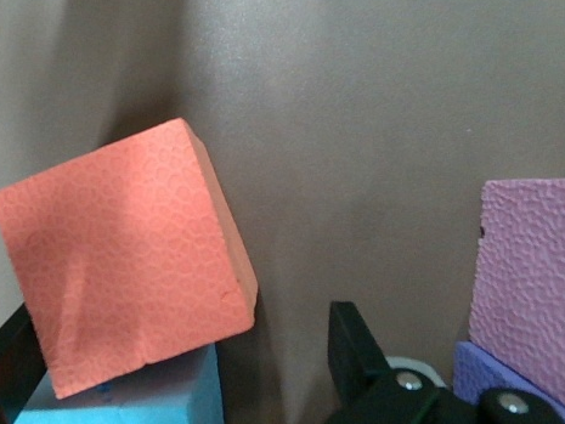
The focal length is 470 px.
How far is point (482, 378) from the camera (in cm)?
15.2
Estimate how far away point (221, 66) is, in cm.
19.3
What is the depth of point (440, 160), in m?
0.181
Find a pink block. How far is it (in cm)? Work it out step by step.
Pixel: (540, 288)
Endpoints: (538, 180), (538, 386)
Size in pixels = 386 - 180 = 206 px
Actual size ≈ 5.9 cm
Distance = focal length · actual size / size in pixels = 470 · 5.9 / 206 = 13.5 cm
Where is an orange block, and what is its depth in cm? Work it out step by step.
Pixel: (126, 252)
Endpoints: (88, 154), (164, 359)
Size in pixels = √((164 - 88)² + (359 - 154)²) = 219 px
Actual size ≈ 5.8 cm
Distance = focal length · actual size / size in pixels = 470 · 5.8 / 219 = 12.4 cm
